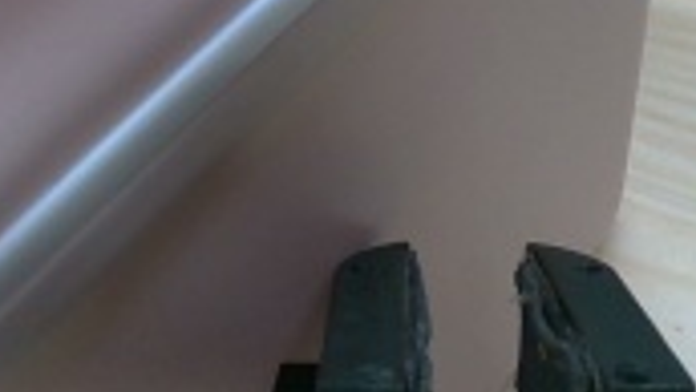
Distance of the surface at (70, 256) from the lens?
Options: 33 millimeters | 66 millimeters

66 millimeters

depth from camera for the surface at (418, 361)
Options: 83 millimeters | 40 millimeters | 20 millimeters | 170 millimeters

83 millimeters

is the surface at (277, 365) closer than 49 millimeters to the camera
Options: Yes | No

No

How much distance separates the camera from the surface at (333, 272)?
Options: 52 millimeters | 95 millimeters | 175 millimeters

95 millimeters

